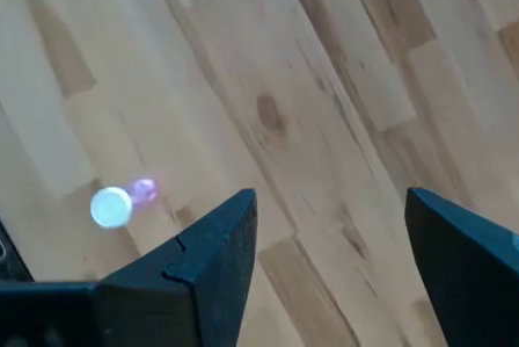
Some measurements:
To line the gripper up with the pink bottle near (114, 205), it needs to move 14 cm to the left.
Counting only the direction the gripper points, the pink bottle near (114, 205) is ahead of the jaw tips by 13 cm.
